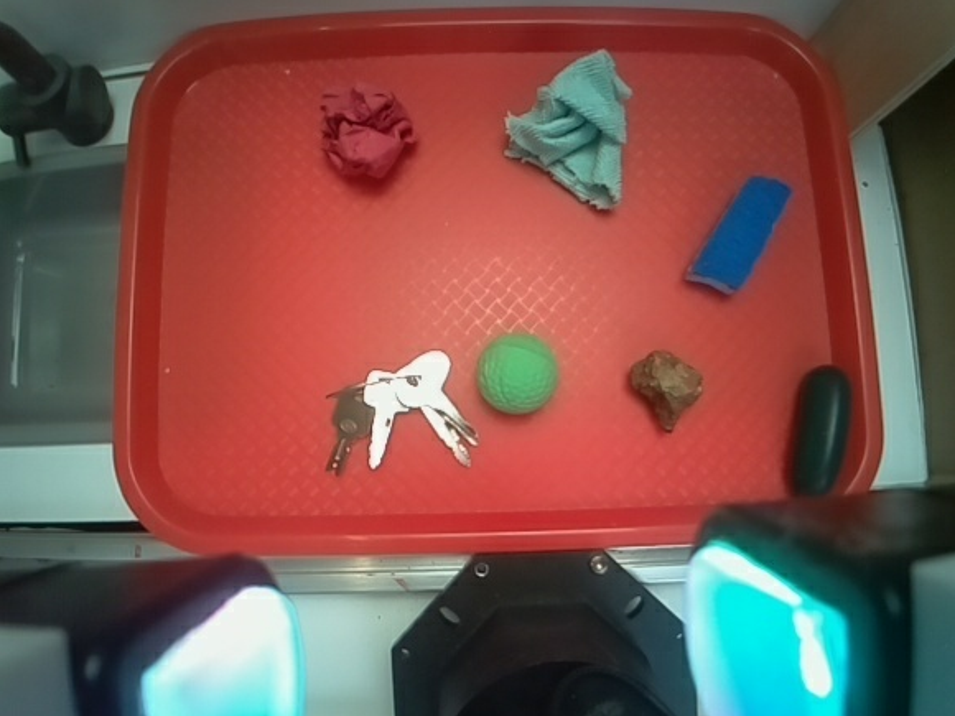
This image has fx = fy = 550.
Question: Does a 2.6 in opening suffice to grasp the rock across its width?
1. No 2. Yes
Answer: 2

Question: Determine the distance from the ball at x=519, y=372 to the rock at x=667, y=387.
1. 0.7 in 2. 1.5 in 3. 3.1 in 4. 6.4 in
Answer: 3

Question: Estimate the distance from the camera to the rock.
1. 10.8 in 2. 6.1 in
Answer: 1

